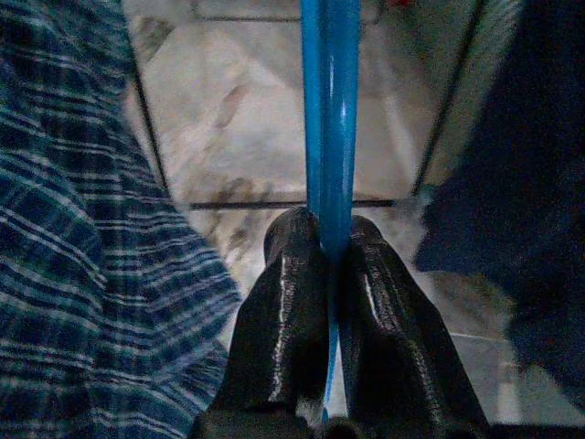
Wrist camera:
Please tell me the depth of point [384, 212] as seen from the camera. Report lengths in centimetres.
Roughly 86.6 centimetres
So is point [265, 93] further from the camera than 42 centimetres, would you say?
Yes
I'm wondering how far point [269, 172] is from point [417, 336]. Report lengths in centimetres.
Roughly 84.6 centimetres
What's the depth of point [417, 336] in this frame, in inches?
Roughly 2.4 inches
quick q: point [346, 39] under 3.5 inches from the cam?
Yes
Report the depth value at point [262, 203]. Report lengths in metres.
Roughly 0.865 metres
